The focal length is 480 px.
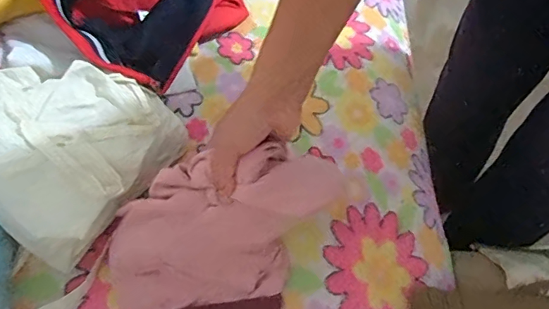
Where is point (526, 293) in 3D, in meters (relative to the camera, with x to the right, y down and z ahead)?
(0.270, 0.149, 0.516)

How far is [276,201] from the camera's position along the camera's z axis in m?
0.446

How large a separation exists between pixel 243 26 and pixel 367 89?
20.9 cm

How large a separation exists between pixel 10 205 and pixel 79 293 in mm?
116

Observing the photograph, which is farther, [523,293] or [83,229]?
[523,293]

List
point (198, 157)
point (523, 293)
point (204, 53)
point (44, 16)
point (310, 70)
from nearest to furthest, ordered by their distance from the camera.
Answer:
point (310, 70) < point (198, 157) < point (523, 293) < point (44, 16) < point (204, 53)

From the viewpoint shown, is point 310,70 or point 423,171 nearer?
point 310,70

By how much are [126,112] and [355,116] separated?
29.9 centimetres

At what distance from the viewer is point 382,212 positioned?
0.564m

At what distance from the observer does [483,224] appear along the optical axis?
66.0 centimetres

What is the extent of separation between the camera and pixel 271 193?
444 mm

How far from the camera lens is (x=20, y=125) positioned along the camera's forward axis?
478mm

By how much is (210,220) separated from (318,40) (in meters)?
0.205

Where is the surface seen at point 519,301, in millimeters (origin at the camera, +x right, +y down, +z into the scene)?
(258, 155, 507)

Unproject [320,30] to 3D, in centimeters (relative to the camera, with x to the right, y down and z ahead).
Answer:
(3.8, -10.2, 38.7)

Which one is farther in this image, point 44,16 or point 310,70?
point 44,16

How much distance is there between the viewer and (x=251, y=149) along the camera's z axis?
1.449 ft

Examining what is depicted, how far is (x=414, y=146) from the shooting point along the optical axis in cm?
63.6

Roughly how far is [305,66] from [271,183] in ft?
0.370

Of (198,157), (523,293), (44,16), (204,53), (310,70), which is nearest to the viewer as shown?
(310,70)

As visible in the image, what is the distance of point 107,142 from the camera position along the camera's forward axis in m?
0.486

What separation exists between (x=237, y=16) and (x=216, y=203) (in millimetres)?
356

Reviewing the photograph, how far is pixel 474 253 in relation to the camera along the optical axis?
595mm
